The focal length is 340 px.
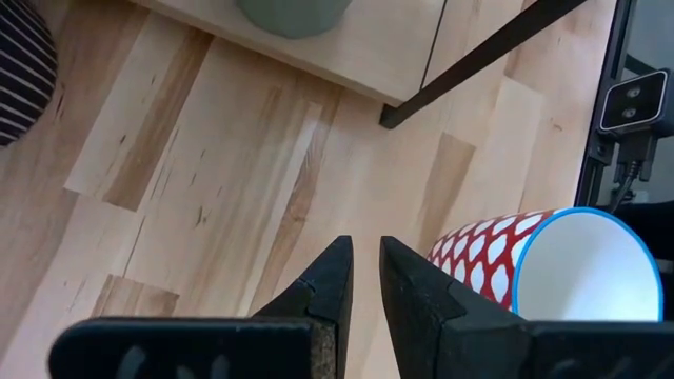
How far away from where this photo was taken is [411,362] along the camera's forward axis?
0.077 meters

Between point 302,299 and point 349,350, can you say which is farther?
point 349,350

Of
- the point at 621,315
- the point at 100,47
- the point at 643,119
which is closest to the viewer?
the point at 621,315

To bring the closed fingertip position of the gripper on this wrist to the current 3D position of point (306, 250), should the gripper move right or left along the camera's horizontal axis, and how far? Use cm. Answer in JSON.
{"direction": "left", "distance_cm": 3.2}

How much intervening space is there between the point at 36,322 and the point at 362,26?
263mm

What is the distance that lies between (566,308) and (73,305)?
0.297 m

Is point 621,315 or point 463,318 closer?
point 463,318

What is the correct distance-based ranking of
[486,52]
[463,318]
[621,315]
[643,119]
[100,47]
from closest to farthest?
[463,318] < [486,52] < [621,315] < [100,47] < [643,119]

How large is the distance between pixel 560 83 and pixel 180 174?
0.321 m

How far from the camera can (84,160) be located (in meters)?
0.211

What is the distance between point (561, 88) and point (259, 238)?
288 millimetres

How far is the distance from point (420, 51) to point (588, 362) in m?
0.214

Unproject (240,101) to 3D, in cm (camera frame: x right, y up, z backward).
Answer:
(-6.8, 6.3, -23.6)

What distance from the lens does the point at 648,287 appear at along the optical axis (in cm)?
16.7

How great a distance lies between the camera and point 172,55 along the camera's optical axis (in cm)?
22.9

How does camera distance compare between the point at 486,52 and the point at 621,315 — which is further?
the point at 621,315

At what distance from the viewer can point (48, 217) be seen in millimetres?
204

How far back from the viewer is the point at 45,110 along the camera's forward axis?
0.209 metres

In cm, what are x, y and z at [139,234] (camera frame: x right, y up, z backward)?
(-12.6, -2.6, -21.4)

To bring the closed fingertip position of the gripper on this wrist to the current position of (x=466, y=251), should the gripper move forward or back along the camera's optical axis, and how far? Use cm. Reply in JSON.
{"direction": "forward", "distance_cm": 8.6}

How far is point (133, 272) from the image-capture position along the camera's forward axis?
0.211 m

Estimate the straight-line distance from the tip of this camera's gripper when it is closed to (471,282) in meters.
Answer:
0.096

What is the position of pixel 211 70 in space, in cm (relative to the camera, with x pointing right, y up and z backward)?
(-8.8, 8.4, -23.4)

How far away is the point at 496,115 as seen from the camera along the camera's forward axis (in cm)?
28.2

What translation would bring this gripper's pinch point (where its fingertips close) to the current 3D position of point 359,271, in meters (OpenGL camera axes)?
(0.004, -0.037, -0.133)

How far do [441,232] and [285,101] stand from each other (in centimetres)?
15.1

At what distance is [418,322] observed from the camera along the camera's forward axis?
0.236ft
